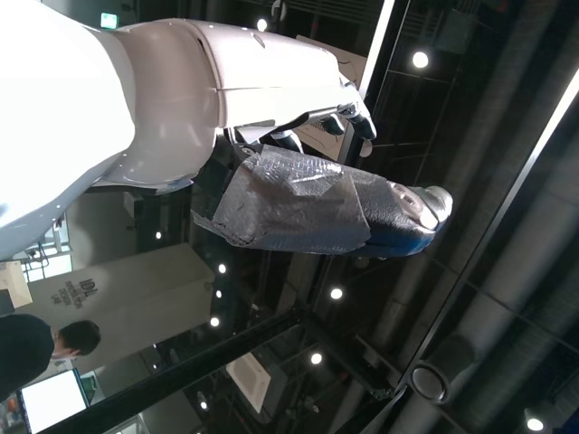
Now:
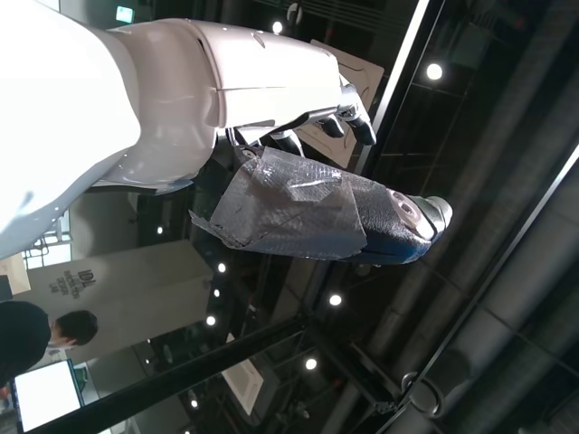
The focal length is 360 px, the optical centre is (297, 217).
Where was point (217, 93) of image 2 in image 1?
moved
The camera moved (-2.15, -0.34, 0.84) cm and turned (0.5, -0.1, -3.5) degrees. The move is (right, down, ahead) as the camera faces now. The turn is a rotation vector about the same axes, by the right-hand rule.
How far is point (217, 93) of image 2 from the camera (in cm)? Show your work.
In image 1: it moved, so can't triangulate
Depth by eye ≈ 14.7 cm
